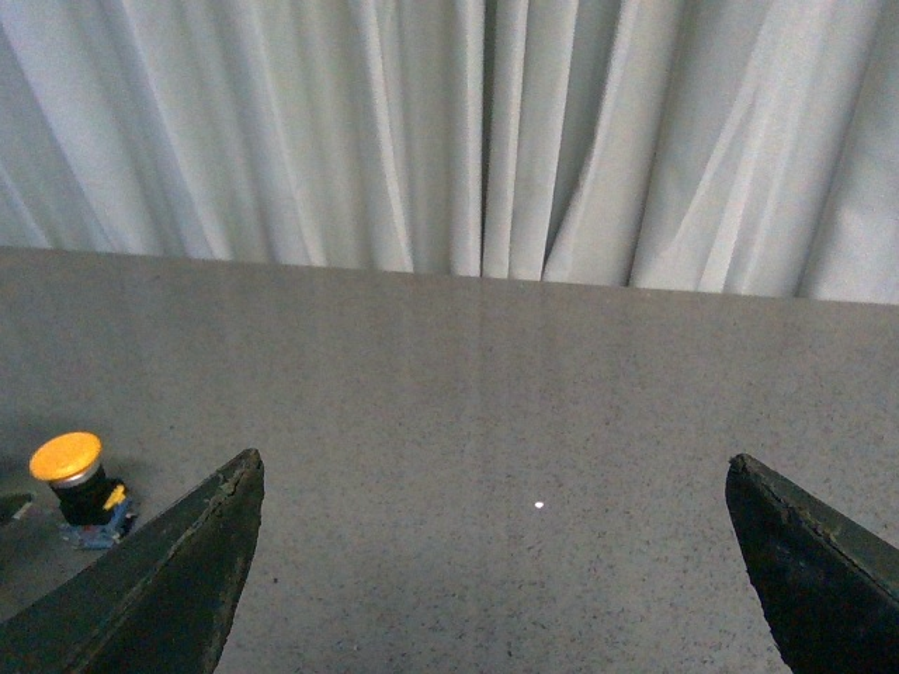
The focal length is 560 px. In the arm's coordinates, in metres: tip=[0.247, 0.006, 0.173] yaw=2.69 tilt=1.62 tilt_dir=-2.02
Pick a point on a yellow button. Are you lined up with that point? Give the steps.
Yellow button: pixel (70, 452)
Where the gripper would land if lowered vertically: below the picture
Gap right in the picture: about -0.245 m
Gap up in the picture: about 0.192 m
Picture right, in the arm's axes = (cos(yaw), sin(yaw)) = (cos(2.69), sin(2.69)) = (-0.900, 0.436)
Picture up, in the arm's axes = (-sin(yaw), cos(yaw)) = (-0.436, -0.900)
Move = gap right * picture right + gap up * picture up = -0.245 * (-0.900, 0.436) + 0.192 * (-0.436, -0.900) = (0.137, -0.280) m
New position = tip + move = (0.247, 0.006) + (0.137, -0.280) = (0.384, -0.274) m
Distance to move = sqrt(0.137^2 + (-0.280)^2) = 0.312 m
Lined up (within 0.02 m)? 0.312 >= 0.02, so no
